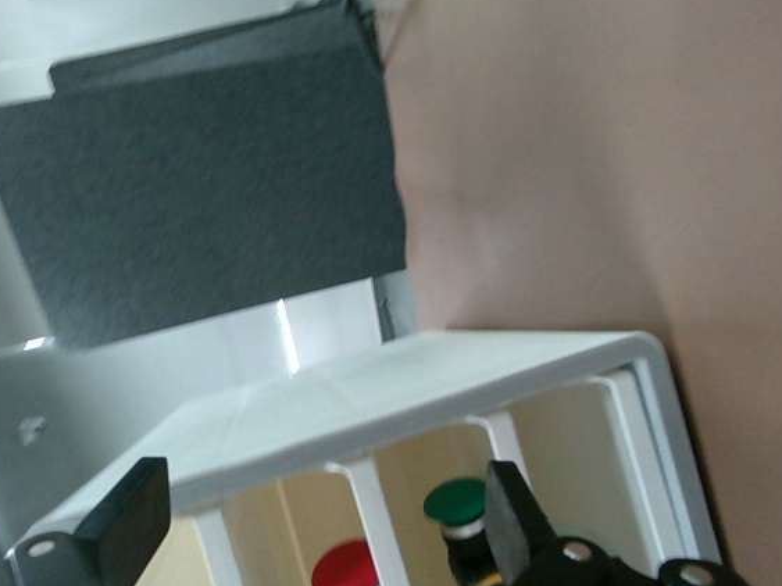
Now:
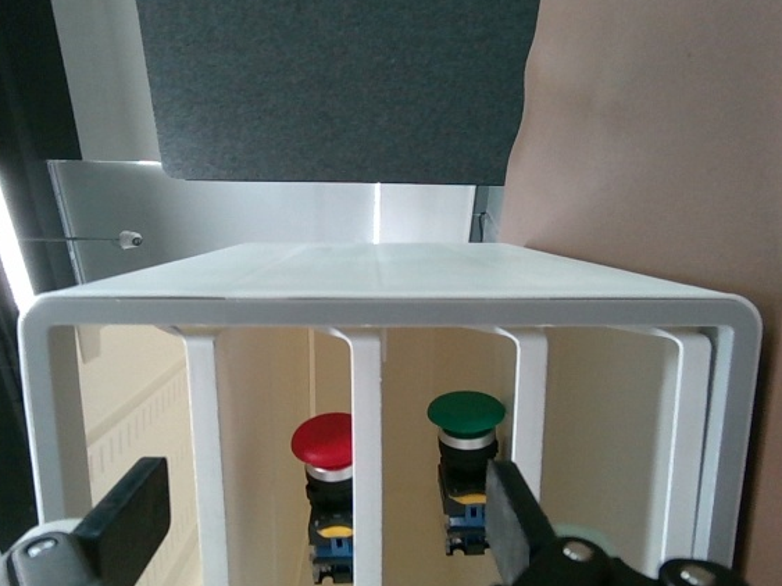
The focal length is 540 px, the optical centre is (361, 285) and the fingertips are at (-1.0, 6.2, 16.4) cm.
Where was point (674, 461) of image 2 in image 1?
[642, 479]
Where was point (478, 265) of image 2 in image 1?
[423, 363]
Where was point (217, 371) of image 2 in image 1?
[231, 541]
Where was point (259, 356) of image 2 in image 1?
[251, 511]
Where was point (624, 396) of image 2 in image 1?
[583, 439]
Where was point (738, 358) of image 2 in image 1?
[657, 381]
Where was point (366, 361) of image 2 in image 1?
[366, 484]
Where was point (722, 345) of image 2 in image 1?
[642, 373]
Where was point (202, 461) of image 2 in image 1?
out of view
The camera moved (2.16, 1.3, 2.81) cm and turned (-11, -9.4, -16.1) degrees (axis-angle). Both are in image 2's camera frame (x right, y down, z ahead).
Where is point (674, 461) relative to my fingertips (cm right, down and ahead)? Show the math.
In image 1: (642, 479)
Lens distortion: small
Without the rotation = (642, 479) rotated by (11, 9.4, 16.1) degrees = (686, 465)
Shift in x = 686 - 674 = 12 px
Pixels from centre = 686 - 361 = 325 px
Depth = (focal length × move right - pixels from centre × move ahead) / shift = (540 × 2.16 - 325 × 2.81) / 12 = (1166.4 - 913.25) / 12 = 253.15 / 12 = 21.1 cm
Right of the camera ≈ 12.3 cm
Down from the camera ≈ 7.0 cm
Offset = (right, down, depth) - fingertips = (12.3, 7.0, 21.1) - (-1.0, 6.2, 16.4) = (13.3, 0.8, 4.7) cm
Is that point where the fingertips would close? no
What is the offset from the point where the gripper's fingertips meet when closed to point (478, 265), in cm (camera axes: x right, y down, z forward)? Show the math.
In image 1: (423, 363)
Lens distortion: small
Without the rotation = (423, 363) rotated by (11, 9.4, 16.1) degrees = (503, 288)
Shift in x = 503 - 478 = 25 px
Pixels from centre = 503 - 361 = 142 px
Depth = (focal length × move right - pixels from centre × move ahead) / shift = (540 × 2.16 - 142 × 2.81) / 25 = (1166.4 - 399.02) / 25 = 767.38 / 25 = 30.7 cm
Right of the camera = (x - centre x) × depth / focal length = (478 - 361) × 30.7 / 540 = 6.7 cm
Down from the camera = (y - centre y) × depth / focal length = (265 - 285) × 30.7 / 540 = -1.1 cm
Offset = (right, down, depth) - fingertips = (6.7, -1.1, 30.7) - (-1.0, 6.2, 16.4) = (7.7, -7.3, 14.3) cm
Is that point where the fingertips would close? no
